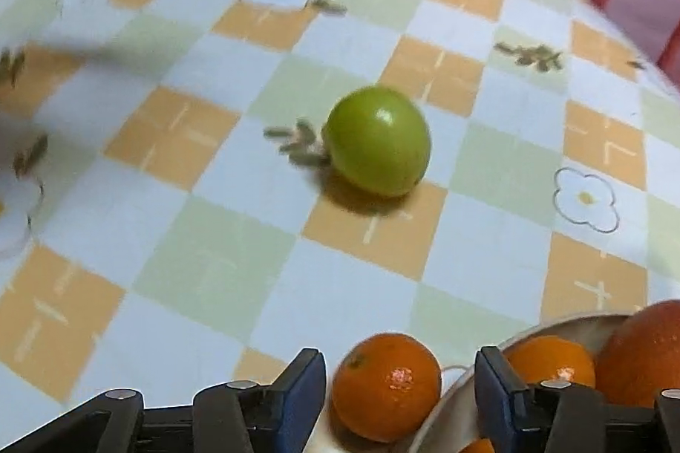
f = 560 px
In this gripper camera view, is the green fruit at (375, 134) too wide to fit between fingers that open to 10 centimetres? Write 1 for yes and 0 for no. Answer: 0
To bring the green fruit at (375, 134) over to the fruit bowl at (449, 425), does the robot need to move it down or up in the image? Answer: down
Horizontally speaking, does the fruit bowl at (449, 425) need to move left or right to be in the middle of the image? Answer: left
